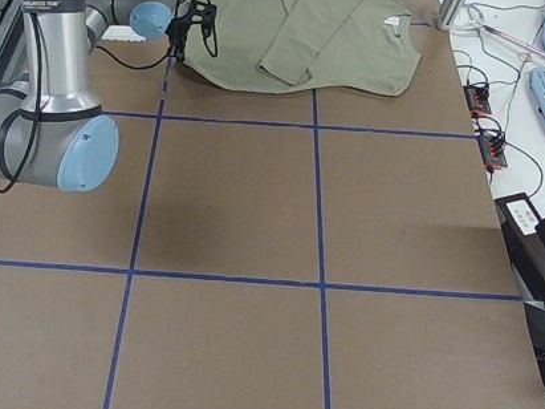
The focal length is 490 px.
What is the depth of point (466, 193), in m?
1.129
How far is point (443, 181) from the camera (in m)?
1.151
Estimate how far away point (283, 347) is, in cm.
93.9
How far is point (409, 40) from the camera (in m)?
1.415
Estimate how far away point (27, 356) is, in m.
0.930
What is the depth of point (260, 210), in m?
1.103
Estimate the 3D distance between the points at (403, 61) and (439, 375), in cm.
79.3
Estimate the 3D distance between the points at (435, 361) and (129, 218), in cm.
67.8
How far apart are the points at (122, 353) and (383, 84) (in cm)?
89.8
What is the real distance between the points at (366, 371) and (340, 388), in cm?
6.1
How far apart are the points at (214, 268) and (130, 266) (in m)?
0.176
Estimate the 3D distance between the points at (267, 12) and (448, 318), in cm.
94.6
